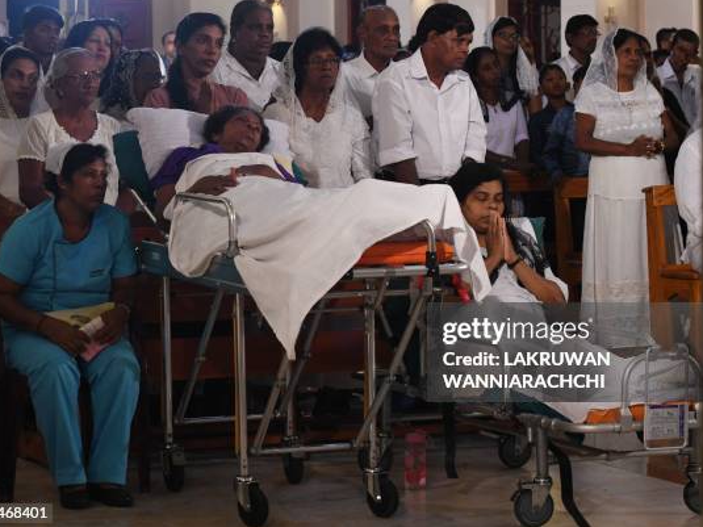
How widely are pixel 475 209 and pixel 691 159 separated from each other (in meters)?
1.63

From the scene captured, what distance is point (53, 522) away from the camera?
5859mm

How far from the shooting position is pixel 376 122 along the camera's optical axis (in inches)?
308

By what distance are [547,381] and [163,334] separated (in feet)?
4.53

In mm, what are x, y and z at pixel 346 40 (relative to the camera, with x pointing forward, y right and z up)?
(27817, -64, 2729)

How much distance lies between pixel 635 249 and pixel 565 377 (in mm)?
4186

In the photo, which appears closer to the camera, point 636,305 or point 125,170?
point 125,170

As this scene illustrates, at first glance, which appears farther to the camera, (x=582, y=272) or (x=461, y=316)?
(x=582, y=272)

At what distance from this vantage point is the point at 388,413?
665 cm

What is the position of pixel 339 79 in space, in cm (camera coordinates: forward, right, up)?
(786, -4, 63)

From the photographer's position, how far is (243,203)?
19.1 ft

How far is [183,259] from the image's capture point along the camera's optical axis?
576cm

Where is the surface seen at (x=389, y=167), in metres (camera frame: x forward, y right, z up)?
(7.70, 0.13, 0.32)

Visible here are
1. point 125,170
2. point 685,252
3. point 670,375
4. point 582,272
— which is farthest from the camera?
point 582,272

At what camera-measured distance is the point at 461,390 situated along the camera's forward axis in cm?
627

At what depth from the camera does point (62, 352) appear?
6.19 metres

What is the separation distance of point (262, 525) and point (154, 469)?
150cm

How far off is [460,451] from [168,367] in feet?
4.41

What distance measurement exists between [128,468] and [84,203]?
1.16 meters

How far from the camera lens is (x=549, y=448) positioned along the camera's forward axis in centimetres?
584

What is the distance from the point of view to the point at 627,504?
242 inches

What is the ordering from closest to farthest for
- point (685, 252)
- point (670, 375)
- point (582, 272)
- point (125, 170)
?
point (670, 375) → point (125, 170) → point (685, 252) → point (582, 272)

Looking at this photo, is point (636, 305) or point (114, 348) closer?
point (114, 348)
